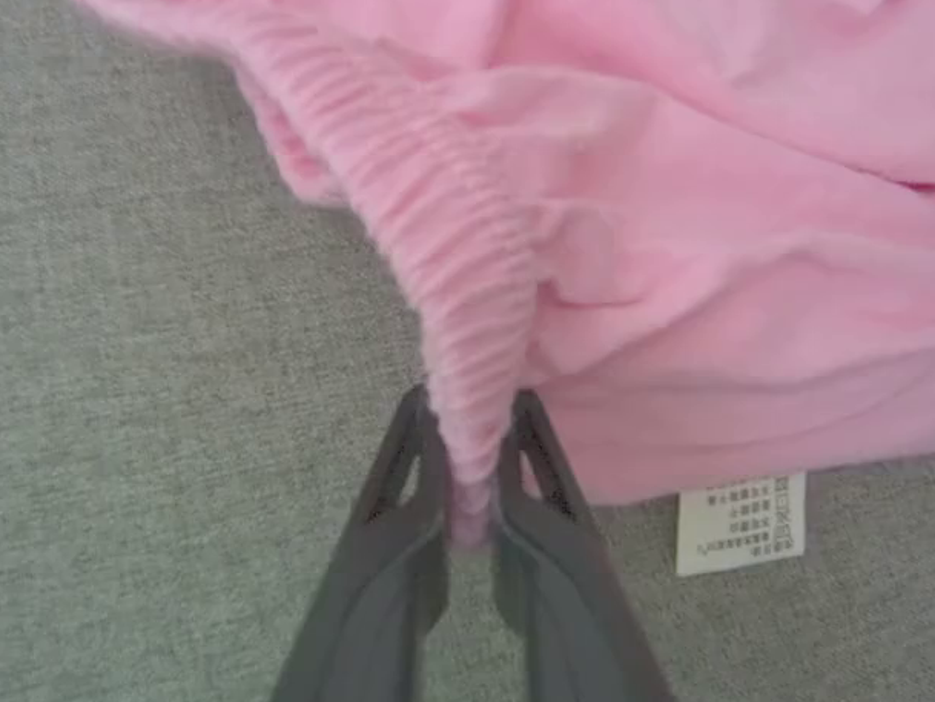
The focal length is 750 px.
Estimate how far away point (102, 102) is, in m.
0.15
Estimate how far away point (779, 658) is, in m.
0.14
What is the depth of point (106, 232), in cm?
13.6
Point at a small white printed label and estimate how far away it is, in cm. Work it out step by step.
Position in the image: (740, 523)
Opposite edges: (733, 484), (747, 566)
Span in the image = sqrt((747 - 733)^2 + (566 - 484)^2) = 83 px
Actual span: about 1.5 cm
Distance = focal length * actual span / span in the image = 750 * 1.5 / 83 = 13.6 cm
